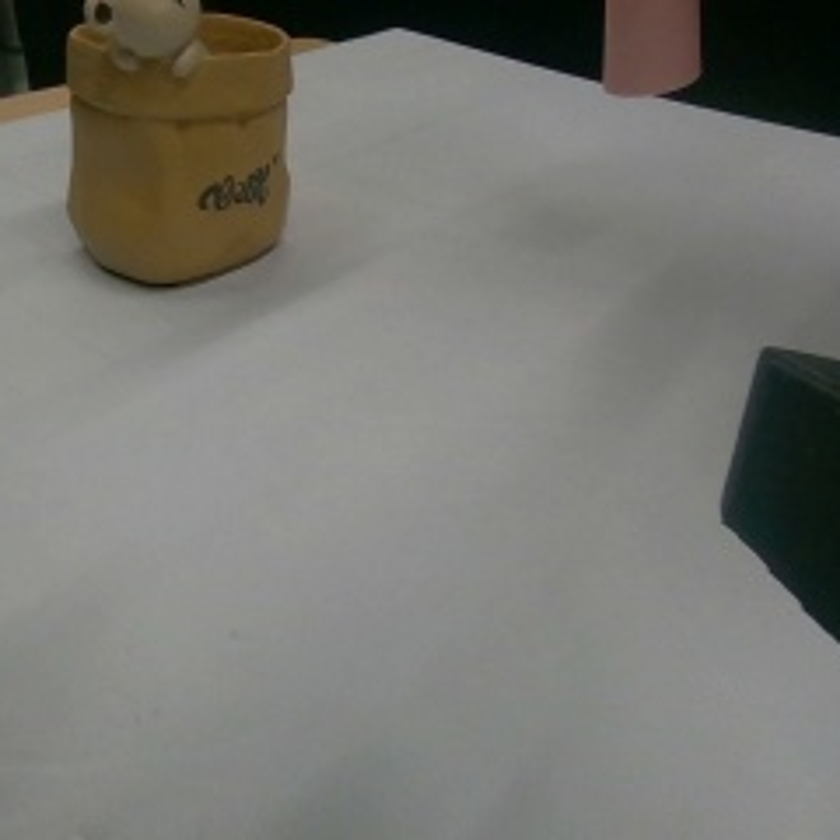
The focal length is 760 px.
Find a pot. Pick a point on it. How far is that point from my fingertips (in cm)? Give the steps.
Where the fingertips would meet: at (345, 387), depth ≈ 10.8 cm
Pot: at (176, 148), depth ≈ 24.9 cm
Ahead = object depth − fingertip depth = 24.9 − 10.8 = 14.1 cm
Right of the fingertips ≈ -4.9 cm
Down from the fingertips ≈ -8.5 cm
Straight-line distance = √(ahead² + right² + down²) = √(14.1² + (-4.9)² + (-8.5)²) = 17.2 cm
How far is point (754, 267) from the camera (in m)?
0.325
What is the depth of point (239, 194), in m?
0.271
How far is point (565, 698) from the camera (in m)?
0.157
